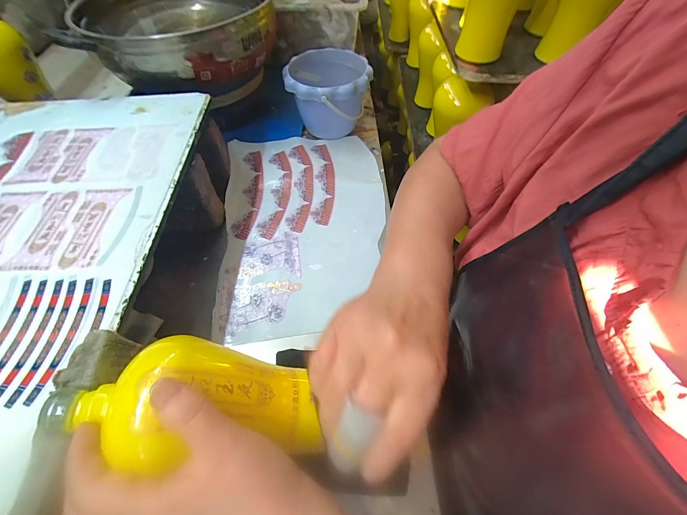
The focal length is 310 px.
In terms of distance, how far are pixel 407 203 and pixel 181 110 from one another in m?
0.363

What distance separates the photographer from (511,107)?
10.32 inches

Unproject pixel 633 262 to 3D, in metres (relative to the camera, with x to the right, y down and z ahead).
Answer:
(0.170, 0.003, 0.179)

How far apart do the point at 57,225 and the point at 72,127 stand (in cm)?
19.0

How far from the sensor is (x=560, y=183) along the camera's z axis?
21.9cm

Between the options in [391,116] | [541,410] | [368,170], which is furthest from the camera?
[391,116]

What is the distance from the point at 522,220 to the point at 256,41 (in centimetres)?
52.1

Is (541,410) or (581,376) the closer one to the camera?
(581,376)

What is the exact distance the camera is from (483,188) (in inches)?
11.88

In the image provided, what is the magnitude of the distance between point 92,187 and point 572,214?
1.575 ft

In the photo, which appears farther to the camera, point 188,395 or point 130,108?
point 130,108

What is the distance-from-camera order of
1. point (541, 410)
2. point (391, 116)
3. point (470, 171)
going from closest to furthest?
point (541, 410)
point (470, 171)
point (391, 116)

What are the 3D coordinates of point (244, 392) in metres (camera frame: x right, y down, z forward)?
(-0.070, 0.095, 0.216)

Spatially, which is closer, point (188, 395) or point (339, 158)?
point (188, 395)

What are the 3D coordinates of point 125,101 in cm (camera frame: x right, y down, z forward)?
(-32.7, -23.3, 45.7)

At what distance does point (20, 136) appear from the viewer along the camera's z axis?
423mm

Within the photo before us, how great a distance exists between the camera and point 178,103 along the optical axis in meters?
0.455

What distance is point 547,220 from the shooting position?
8.88 inches

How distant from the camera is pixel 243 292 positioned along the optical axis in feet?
1.399

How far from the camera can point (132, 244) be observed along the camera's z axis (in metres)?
0.314

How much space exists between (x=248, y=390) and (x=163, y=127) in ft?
1.277

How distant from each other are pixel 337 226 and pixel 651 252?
37.3cm

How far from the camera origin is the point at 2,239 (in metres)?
0.326
